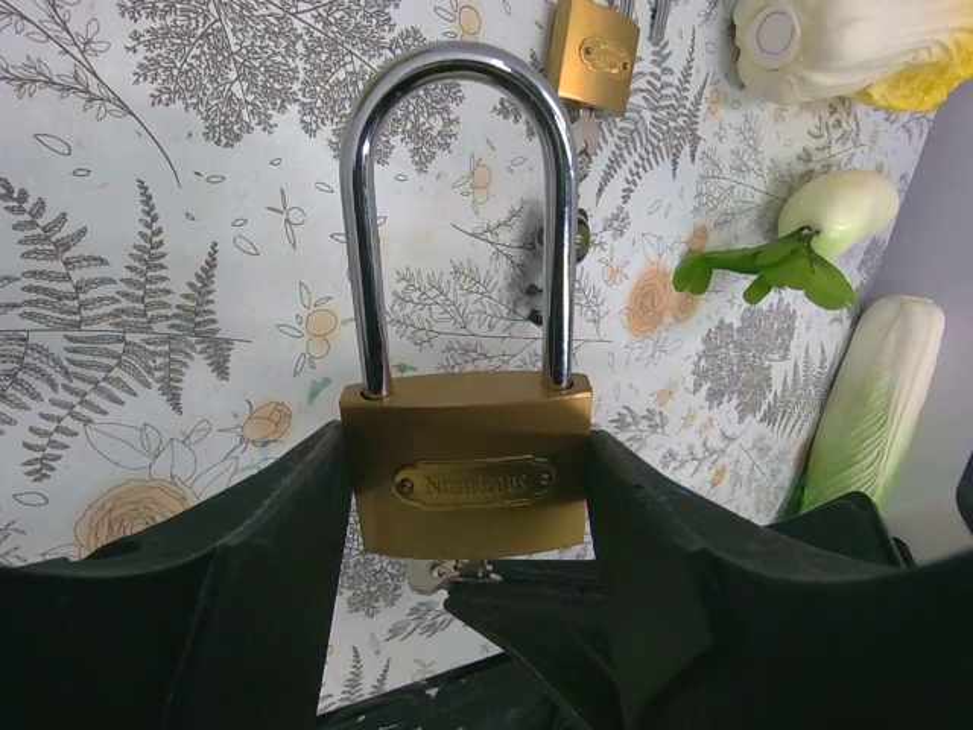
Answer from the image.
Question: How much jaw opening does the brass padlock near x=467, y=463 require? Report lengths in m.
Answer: 0.046 m

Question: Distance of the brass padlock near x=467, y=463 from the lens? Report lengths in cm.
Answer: 13.5 cm

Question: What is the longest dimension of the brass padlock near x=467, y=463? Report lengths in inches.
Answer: 4.4 in

